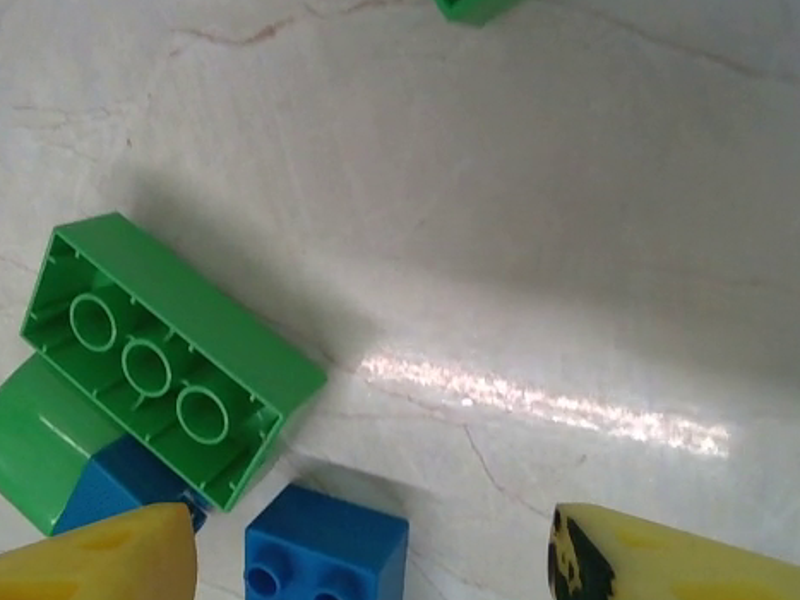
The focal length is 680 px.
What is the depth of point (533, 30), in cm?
11.4
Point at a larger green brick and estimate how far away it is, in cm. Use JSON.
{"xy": [180, 364], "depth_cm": 14.1}
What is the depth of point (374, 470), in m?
0.152
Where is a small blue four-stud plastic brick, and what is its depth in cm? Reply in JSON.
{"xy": [324, 575], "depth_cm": 14.0}
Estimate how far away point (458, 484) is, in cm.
14.4
